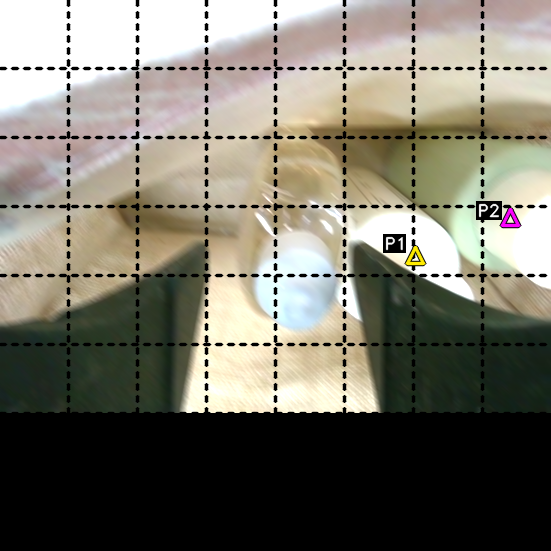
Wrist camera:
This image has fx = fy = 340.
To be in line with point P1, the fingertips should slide 2.5 inches right.
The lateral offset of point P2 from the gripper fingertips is 4.0 inches right.
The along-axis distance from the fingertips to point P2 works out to 0.4 inches.
